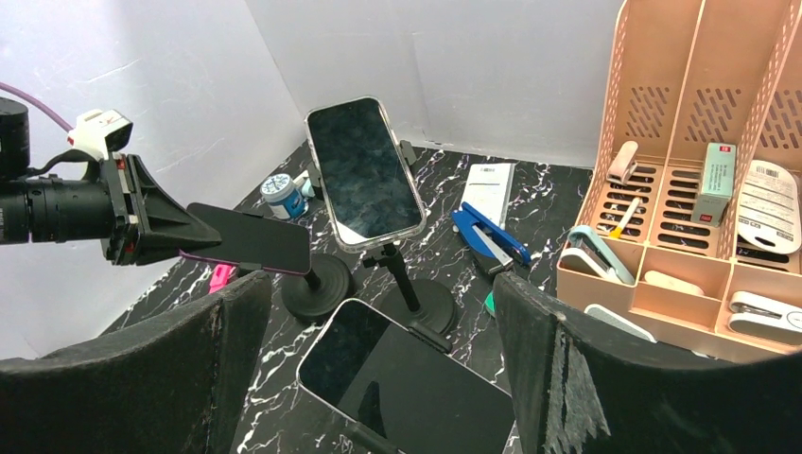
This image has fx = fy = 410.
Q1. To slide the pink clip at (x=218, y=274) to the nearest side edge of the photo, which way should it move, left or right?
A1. left

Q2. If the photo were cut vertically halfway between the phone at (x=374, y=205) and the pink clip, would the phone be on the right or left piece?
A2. right

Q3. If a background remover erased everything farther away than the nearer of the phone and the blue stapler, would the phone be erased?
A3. no

